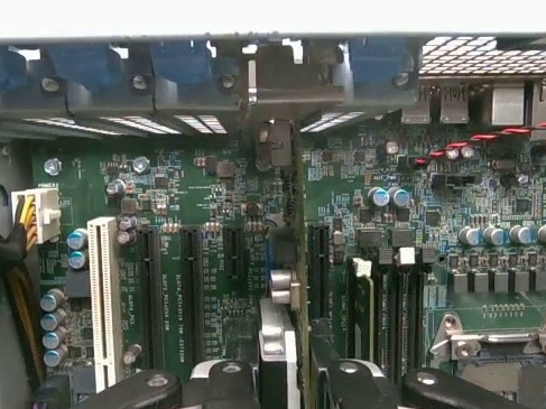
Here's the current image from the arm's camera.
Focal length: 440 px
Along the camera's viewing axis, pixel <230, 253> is 212 millimeters out.
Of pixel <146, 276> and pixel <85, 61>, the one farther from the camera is pixel <146, 276>.
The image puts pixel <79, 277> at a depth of 208 millimeters.
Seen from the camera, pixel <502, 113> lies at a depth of 189 millimeters.
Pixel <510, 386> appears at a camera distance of 229 millimeters.
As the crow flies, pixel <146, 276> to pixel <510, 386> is 193 millimeters.
